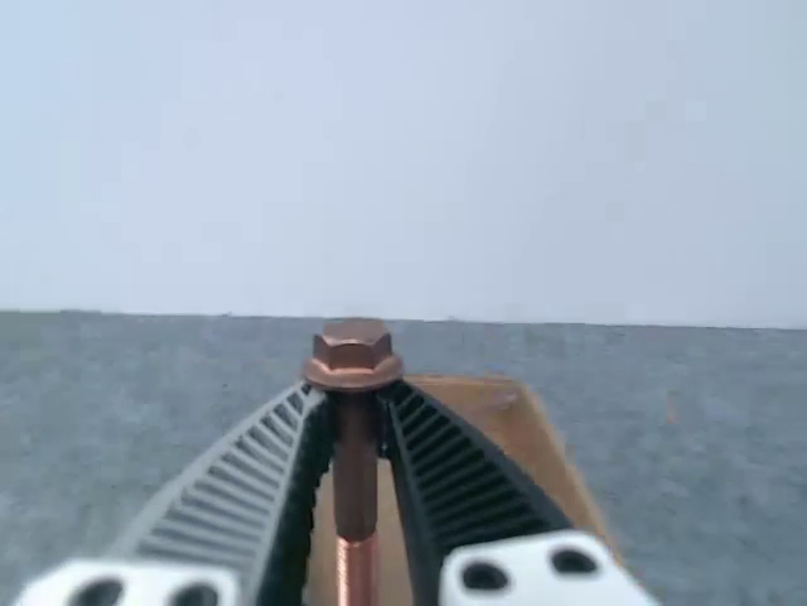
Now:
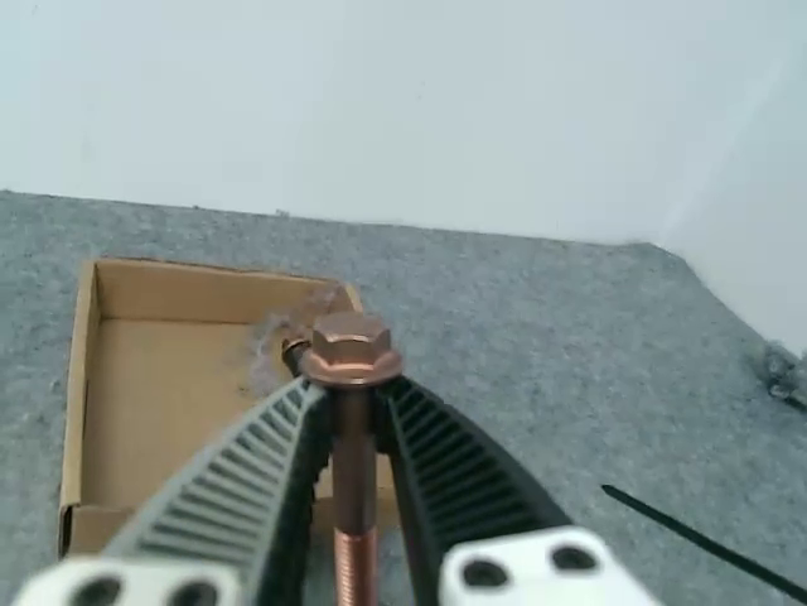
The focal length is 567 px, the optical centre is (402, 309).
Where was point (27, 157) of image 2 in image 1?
[248, 285]
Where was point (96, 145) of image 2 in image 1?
[302, 271]
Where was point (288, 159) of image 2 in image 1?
[460, 269]
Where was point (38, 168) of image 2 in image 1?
[256, 293]
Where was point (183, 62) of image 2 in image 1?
[373, 196]
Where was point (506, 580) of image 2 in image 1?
on the gripper
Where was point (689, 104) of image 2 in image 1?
out of view
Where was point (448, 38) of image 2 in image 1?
[610, 145]
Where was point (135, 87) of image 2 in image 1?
[334, 221]
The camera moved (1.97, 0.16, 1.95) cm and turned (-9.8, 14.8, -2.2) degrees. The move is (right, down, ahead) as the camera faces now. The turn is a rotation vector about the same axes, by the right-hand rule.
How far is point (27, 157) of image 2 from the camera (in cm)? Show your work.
Same point in image 1: (248, 285)
Lens distortion: small
Without the rotation = (248, 285) rotated by (9.8, -14.8, 2.2) degrees = (71, 167)
Parallax in x = 71 - 27 = 44 px
Pixels from centre = 71 - 402 = -331 px
Depth = (focal length * move right - pixels from centre * move ahead) / parallax = (567 * 1.97 - (-331) * 1.95) / 44 = (1116.99 - (-645.45)) / 44 = 1762.44 / 44 = 40.1 cm
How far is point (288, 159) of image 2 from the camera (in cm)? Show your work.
Same point in image 1: (460, 269)
Lens distortion: small
Without the rotation = (460, 269) rotated by (9.8, -14.8, 2.2) degrees = (315, 168)
Parallax in x = 315 - 288 = 27 px
Pixels from centre = 315 - 402 = -87 px
Depth = (focal length * move right - pixels from centre * move ahead) / parallax = (567 * 1.97 - (-87) * 1.95) / 27 = (1116.99 - (-169.65)) / 27 = 1286.64 / 27 = 47.7 cm
